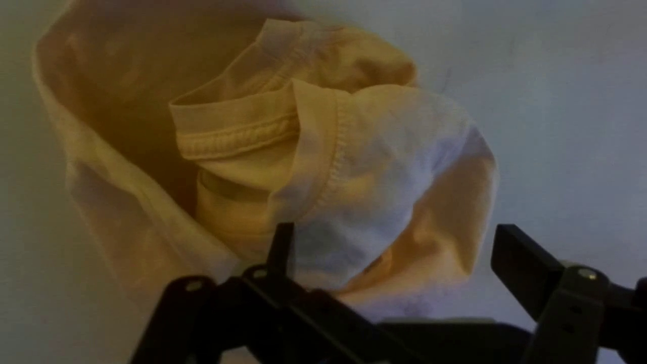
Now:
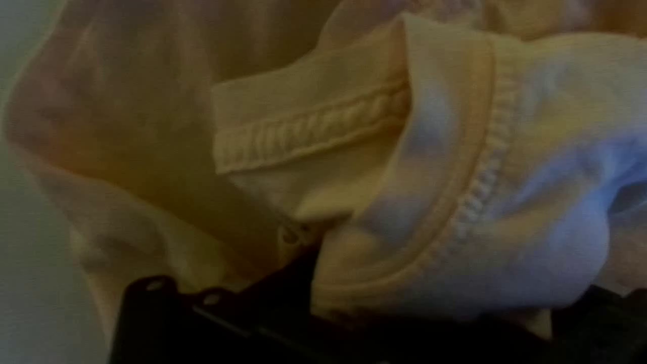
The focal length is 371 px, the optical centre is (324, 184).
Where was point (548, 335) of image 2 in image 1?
on the gripper
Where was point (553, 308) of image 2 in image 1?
on the gripper
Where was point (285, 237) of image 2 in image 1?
[202, 181]
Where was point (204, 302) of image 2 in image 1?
on the gripper
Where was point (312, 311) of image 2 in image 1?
on the gripper
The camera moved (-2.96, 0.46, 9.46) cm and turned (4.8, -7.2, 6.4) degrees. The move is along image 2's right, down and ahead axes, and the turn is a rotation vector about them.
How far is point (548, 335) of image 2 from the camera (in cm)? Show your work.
Match in image 1: it moves with the camera, so can't triangulate
Depth by eye ≈ 8.3 cm
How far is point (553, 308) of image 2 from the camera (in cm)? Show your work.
Match in image 1: it moves with the camera, so can't triangulate
Depth by eye ≈ 9.1 cm
